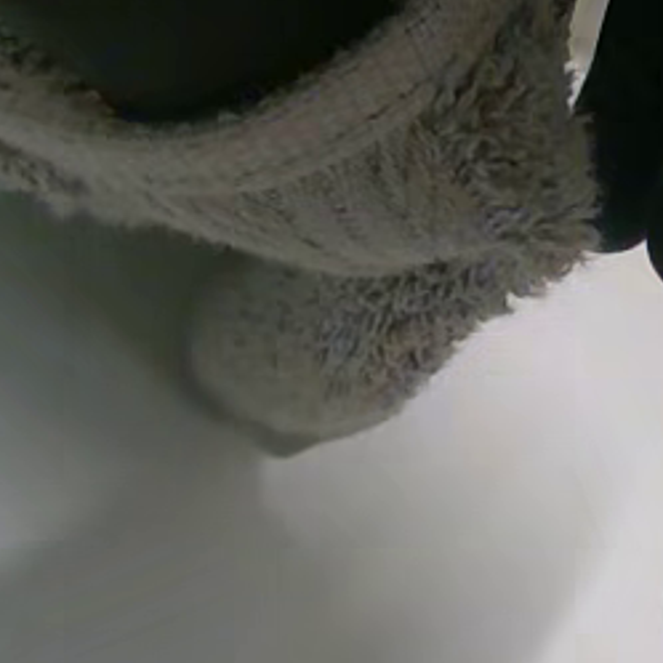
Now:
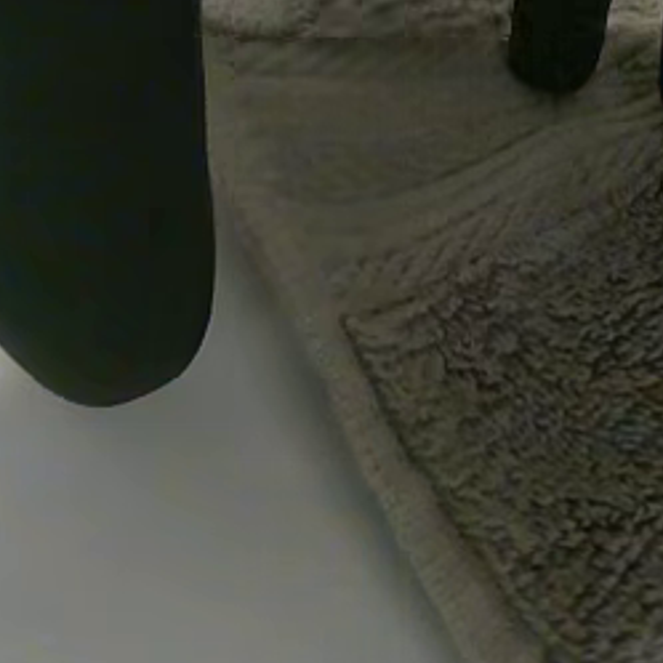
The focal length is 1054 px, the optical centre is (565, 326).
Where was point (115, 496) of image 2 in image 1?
out of view
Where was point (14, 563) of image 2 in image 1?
out of view
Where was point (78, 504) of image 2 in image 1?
out of view
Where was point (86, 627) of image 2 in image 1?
out of view
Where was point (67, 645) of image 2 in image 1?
out of view
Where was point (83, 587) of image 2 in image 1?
out of view
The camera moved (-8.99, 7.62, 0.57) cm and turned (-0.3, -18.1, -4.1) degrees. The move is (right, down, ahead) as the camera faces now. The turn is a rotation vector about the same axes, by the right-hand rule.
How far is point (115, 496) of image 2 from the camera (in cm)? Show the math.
Match in image 1: out of view, so can't triangulate
Estimated depth ≈ 25.0 cm
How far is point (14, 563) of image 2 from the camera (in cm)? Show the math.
Match in image 1: out of view, so can't triangulate
Estimated depth ≈ 23.7 cm
